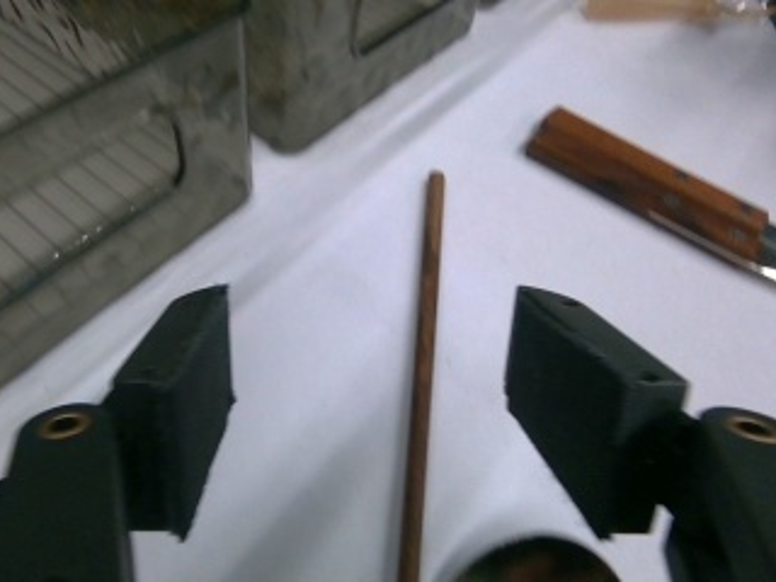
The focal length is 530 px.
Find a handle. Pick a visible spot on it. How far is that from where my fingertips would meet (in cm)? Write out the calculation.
Where the fingertips would meet: pixel (369, 326), depth ≈ 11.4 cm
Handle: pixel (629, 175), depth ≈ 22.0 cm
Forward = object depth - fingertip depth = 22.0 - 11.4 = 10.6 cm
Right of the fingertips ≈ 11.9 cm
Down from the fingertips ≈ -5.6 cm
Total distance = √(forward² + right² + down²) = √(10.6² + 11.9² + (-5.6)²) = 16.9 cm
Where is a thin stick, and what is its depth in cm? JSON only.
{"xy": [415, 474], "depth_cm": 15.4}
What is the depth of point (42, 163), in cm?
12.3
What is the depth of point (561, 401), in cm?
8.3
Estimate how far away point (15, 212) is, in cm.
19.7
